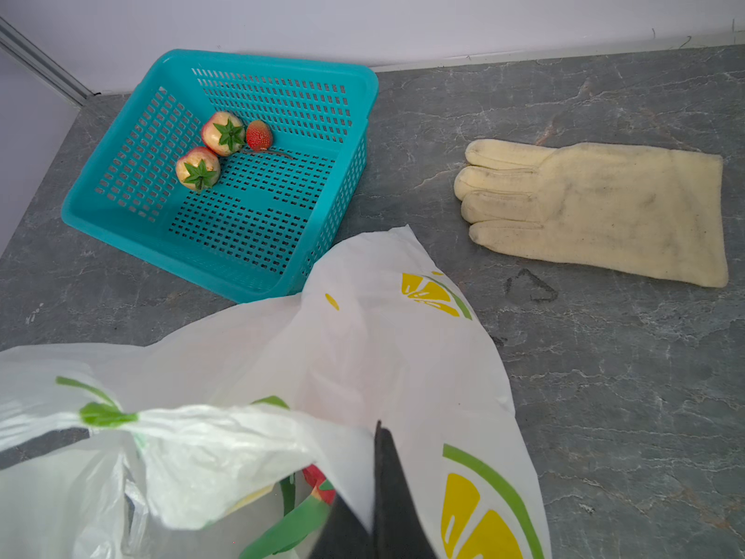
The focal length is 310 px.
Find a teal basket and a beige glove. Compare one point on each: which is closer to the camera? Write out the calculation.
Teal basket: pixel (242, 237), depth ≈ 43.2 cm
Beige glove: pixel (596, 204), depth ≈ 32.5 cm
Depths: 32.5 < 43.2
Closer to the camera: beige glove
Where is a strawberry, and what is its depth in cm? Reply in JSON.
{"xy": [258, 132], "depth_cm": 45.0}
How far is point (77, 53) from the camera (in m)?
0.595
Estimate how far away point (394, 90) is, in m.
0.454
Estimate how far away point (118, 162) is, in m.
0.426
